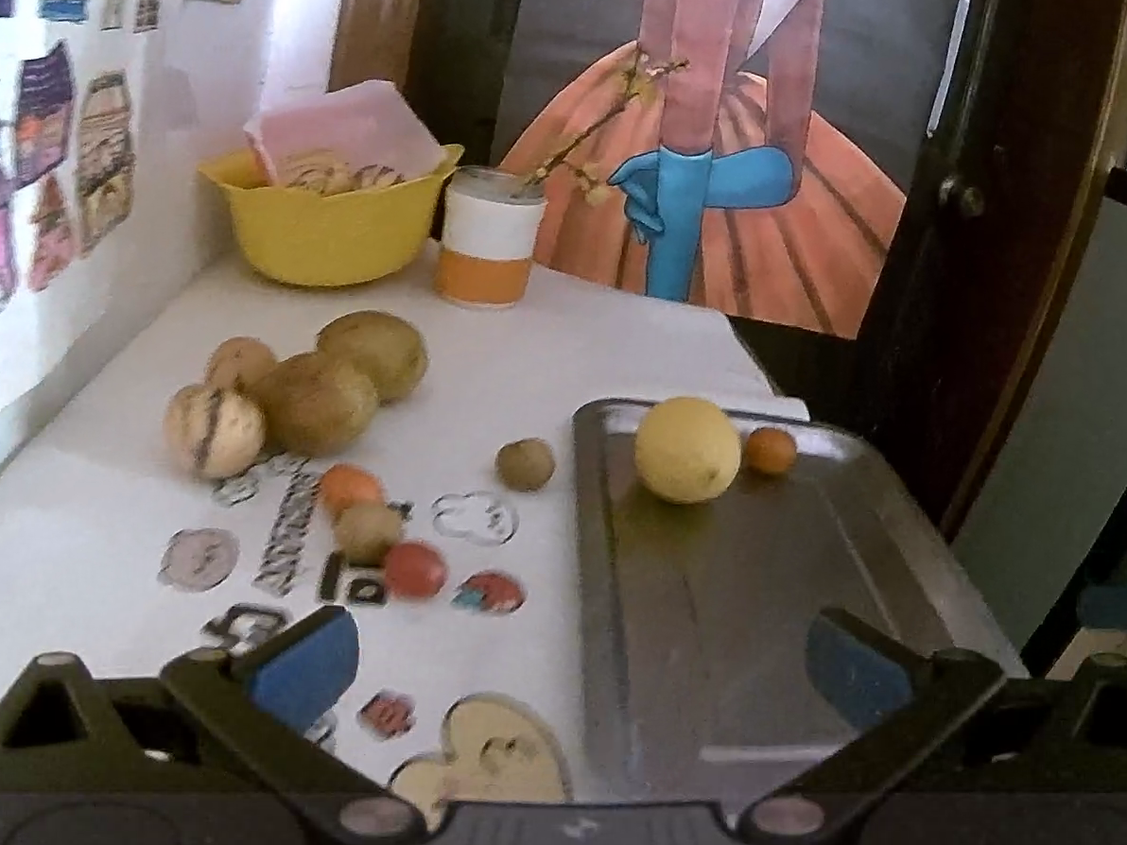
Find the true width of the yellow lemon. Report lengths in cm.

approx. 5.6 cm

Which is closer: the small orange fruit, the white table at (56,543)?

the white table

